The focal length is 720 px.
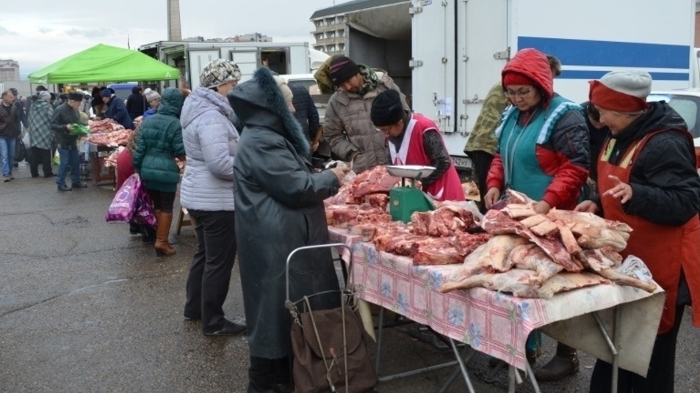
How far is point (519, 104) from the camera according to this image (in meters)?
4.16

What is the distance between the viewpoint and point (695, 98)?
25.5ft

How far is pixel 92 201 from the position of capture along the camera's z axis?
43.7 ft

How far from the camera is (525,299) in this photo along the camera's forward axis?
9.81ft

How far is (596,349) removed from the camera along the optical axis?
3.45 m

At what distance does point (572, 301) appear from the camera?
3.05m

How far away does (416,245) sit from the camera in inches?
147

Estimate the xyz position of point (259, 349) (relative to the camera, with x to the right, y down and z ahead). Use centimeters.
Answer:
(-52, 89, 418)

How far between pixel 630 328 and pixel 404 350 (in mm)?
2163

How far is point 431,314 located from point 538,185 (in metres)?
1.22

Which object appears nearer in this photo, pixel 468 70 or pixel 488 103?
pixel 488 103

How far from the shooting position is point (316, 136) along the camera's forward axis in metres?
9.82

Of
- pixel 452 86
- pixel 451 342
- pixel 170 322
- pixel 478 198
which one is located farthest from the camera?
pixel 452 86

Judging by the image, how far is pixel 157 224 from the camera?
8597mm

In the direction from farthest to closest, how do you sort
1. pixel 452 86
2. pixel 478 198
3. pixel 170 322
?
pixel 452 86, pixel 478 198, pixel 170 322

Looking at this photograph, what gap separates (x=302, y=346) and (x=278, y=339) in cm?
32

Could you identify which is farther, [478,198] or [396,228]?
[478,198]

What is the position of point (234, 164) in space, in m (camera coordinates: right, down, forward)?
(-0.68, -0.19, 4.22)

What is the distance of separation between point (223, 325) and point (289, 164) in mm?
2174

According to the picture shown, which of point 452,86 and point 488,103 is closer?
point 488,103

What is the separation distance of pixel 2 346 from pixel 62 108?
10.2 m

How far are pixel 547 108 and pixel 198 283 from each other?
324 cm

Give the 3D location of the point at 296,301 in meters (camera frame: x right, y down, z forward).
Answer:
(-0.30, 0.59, 4.03)
